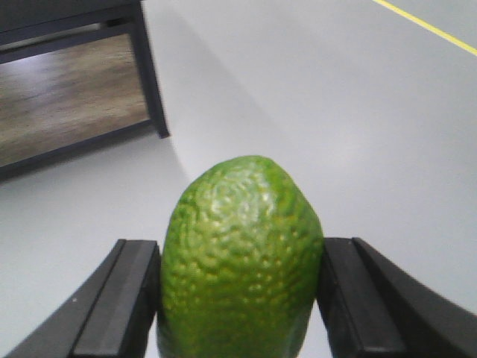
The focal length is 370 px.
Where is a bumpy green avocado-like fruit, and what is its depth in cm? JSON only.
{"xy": [244, 242], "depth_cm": 9.9}
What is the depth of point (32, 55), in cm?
121.2
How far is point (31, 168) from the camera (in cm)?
157.5
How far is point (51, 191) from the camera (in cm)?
149.0
